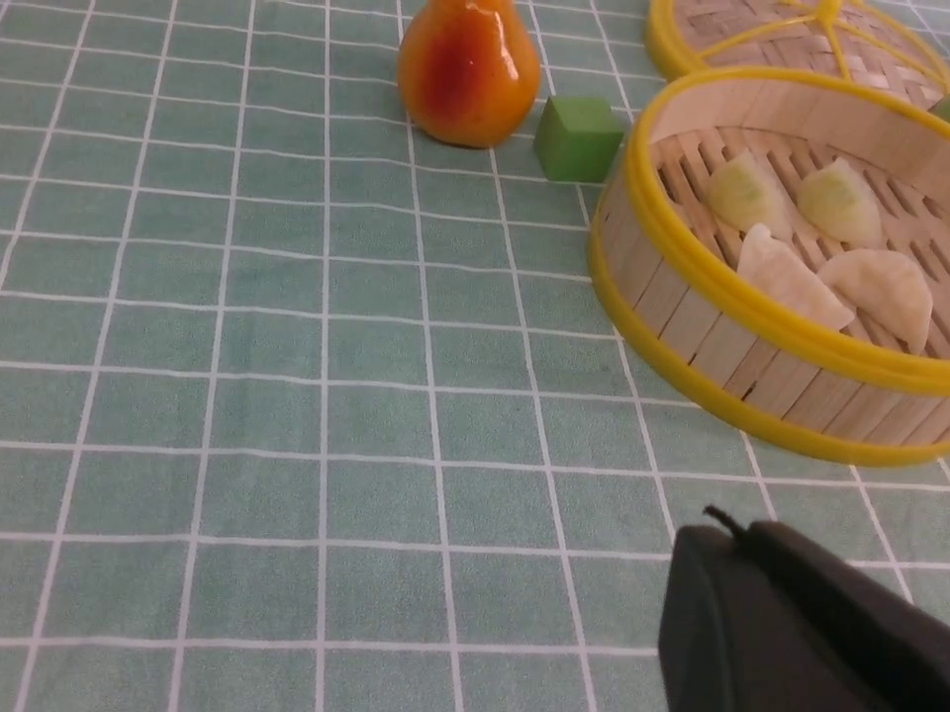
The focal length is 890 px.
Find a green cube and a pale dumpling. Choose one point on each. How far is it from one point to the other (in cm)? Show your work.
Green cube: pixel (580, 132), depth ≈ 48.7 cm
Pale dumpling: pixel (835, 194), depth ≈ 46.2 cm
Gap across the image ≈ 13.1 cm
Depth gap = 48.7 - 46.2 = 2.5 cm
Distance = √(gap across the image² + depth gap²) = √(13.1² + 2.5²) = 13.3 cm
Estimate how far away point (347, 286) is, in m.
0.433
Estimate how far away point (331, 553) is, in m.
0.341
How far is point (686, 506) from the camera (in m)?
0.378
